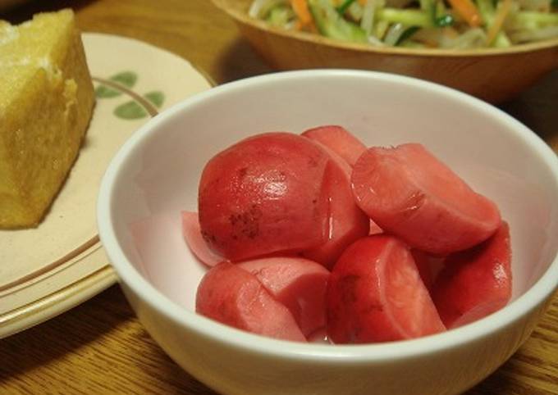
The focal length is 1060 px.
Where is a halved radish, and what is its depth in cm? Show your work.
Position in the image: (421, 199)
Endpoints: (355, 165), (490, 235)
Size in pixels = √((490 - 355)² + (235 - 165)²) = 152 px
Actual size ≈ 3.8 cm
Distance = focal length × actual size / size in pixels = 1060 × 3.8 / 152 = 26.5 cm
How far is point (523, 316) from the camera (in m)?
0.23
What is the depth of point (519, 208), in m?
0.28
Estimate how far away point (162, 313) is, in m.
0.24
